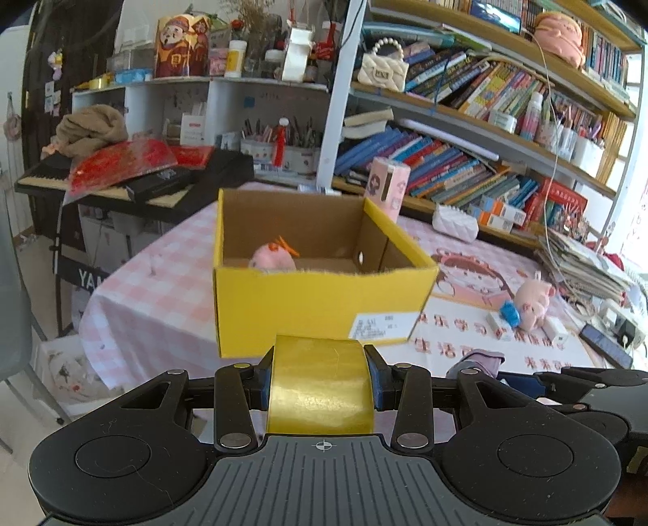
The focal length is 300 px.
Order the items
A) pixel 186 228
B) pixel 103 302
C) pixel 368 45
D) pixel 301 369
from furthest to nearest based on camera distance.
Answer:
pixel 368 45
pixel 186 228
pixel 103 302
pixel 301 369

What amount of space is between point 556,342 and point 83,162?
4.215 ft

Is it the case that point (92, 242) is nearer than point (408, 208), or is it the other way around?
point (408, 208)

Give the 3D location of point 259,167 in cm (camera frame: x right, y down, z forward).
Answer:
(-20.6, -34.6, 87.9)

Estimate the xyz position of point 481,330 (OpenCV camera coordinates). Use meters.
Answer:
(0.248, 0.081, 0.431)

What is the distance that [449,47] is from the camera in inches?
23.06

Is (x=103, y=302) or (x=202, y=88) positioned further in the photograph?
(x=202, y=88)

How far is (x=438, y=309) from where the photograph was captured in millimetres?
458

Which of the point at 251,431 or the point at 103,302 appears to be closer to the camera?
the point at 251,431

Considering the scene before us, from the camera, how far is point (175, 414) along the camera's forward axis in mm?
67

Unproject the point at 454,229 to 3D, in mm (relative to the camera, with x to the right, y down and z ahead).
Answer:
(330, -128, 719)

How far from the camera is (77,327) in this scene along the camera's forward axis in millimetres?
1037

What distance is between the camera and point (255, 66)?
749mm

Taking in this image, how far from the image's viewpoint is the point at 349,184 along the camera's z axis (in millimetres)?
815

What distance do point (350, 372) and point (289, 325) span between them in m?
0.205

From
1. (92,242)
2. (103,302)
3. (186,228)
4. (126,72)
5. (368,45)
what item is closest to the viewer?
(103,302)

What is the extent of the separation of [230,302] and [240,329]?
0.116 feet

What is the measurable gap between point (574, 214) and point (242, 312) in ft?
3.347

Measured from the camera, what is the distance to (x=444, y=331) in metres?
0.413

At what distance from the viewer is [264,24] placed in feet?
2.200

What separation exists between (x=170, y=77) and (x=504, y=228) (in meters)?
1.145

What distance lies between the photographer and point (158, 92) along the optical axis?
0.909 m

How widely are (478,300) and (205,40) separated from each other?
108.8cm
